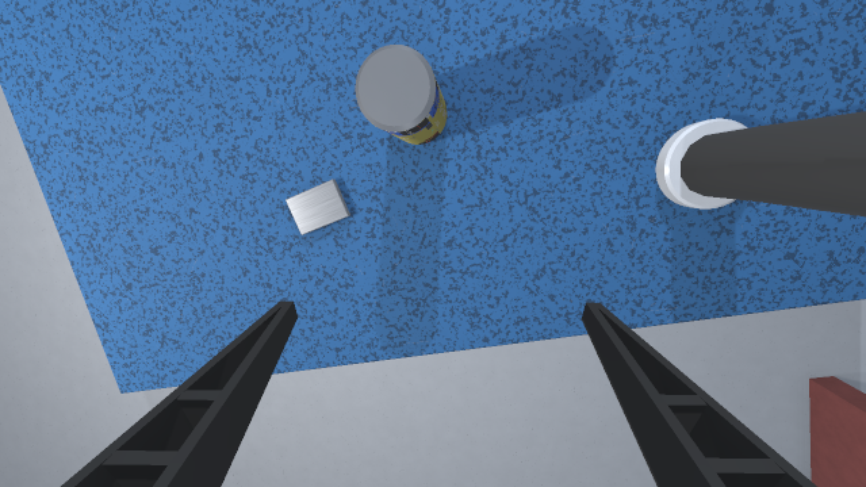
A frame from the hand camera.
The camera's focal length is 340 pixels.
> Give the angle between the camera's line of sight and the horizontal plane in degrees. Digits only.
77
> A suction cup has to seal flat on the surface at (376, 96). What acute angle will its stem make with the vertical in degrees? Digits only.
0
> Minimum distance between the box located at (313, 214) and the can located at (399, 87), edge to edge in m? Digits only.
0.093
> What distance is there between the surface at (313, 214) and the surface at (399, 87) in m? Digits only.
0.210
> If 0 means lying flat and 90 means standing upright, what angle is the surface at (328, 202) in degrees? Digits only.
0
